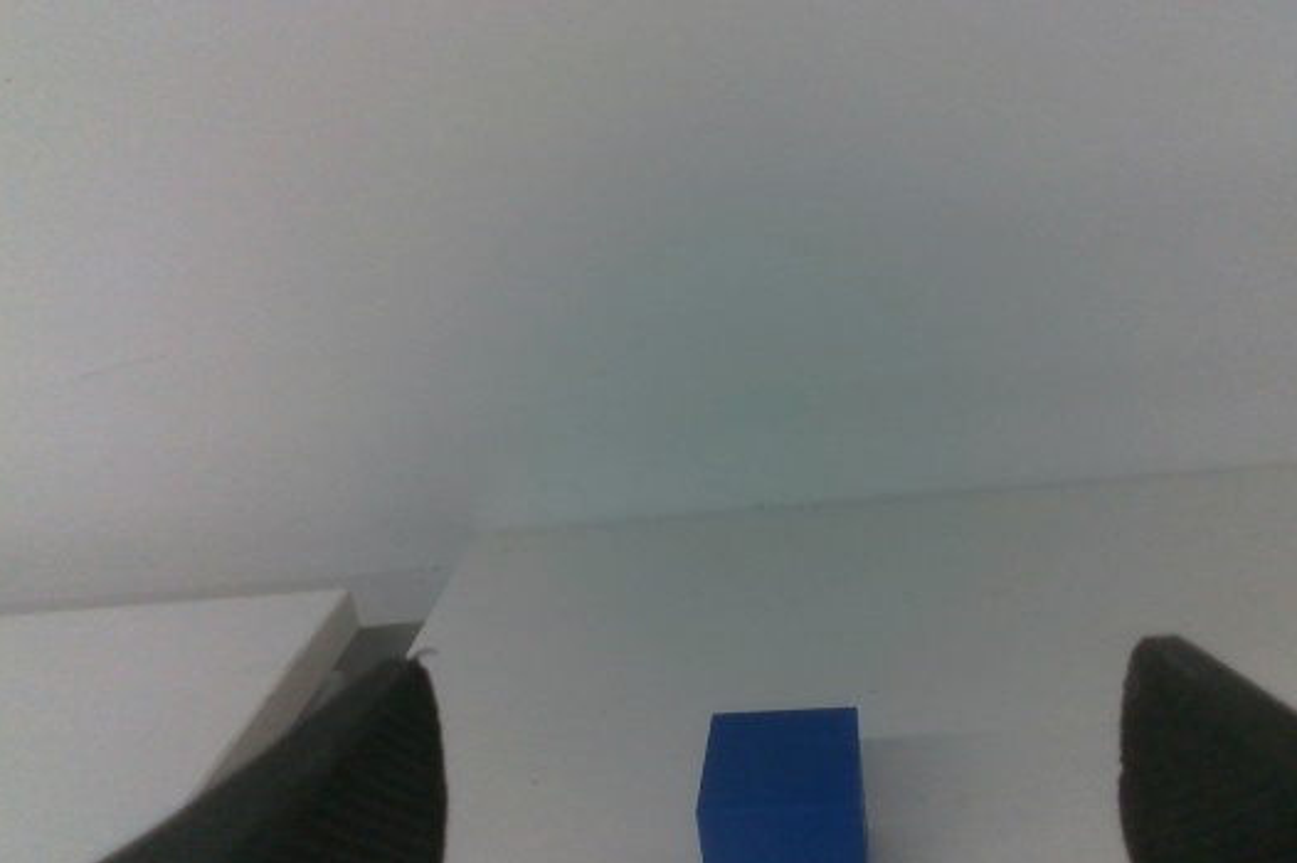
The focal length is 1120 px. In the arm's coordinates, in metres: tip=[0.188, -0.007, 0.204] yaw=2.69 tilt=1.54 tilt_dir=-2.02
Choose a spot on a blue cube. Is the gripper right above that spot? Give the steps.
Blue cube: pixel (785, 795)
Going straight down, the gripper lands: below the image
Gap right in the image ≈ -0.002 m
Gap up in the image ≈ 0.174 m
Image right, in the arm's axes = (cos(yaw), sin(yaw)) = (cos(2.69), sin(2.69)) = (-0.900, 0.436)
Image up, in the arm's axes = (-sin(yaw), cos(yaw)) = (-0.436, -0.900)
Move = gap right × image right + gap up × image up = -0.002 × (-0.900, 0.436) + 0.174 × (-0.436, -0.900) = (-0.074, -0.157) m
New position = tip + move = (0.188, -0.007) + (-0.074, -0.157) = (0.114, -0.164) m
Distance to move = √((-0.074)² + (-0.157)²) = 0.174 m
Lined up (within 0.02 m)? 0.174 ≥ 0.02, so no
